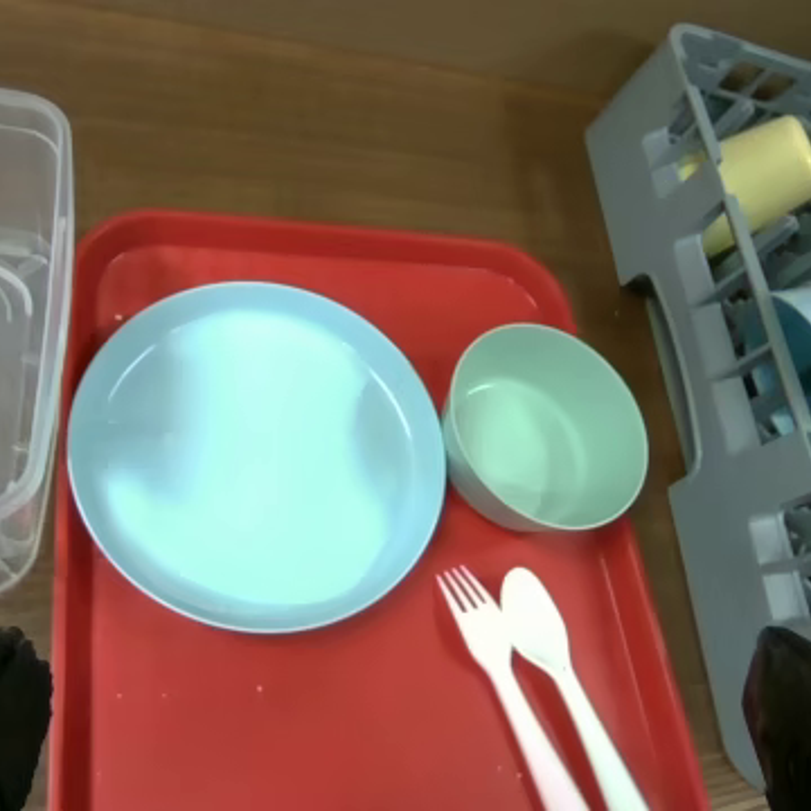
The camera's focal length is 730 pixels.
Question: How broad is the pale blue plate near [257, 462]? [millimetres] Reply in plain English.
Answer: Edge to edge, the pale blue plate near [257, 462] spans 185 mm.

